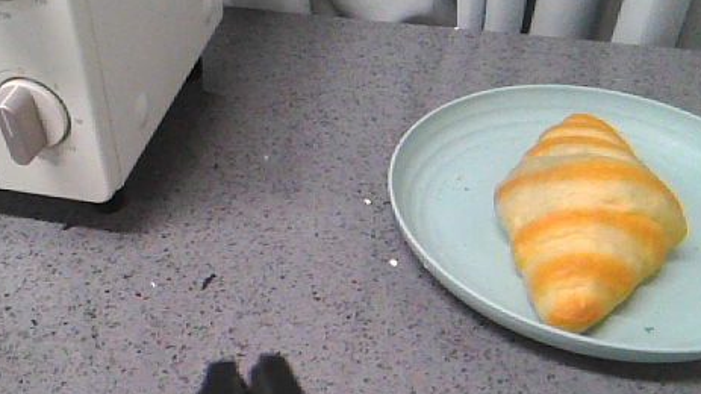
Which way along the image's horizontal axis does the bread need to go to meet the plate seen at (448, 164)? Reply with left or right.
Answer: Left.
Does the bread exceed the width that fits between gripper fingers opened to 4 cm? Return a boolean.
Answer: True
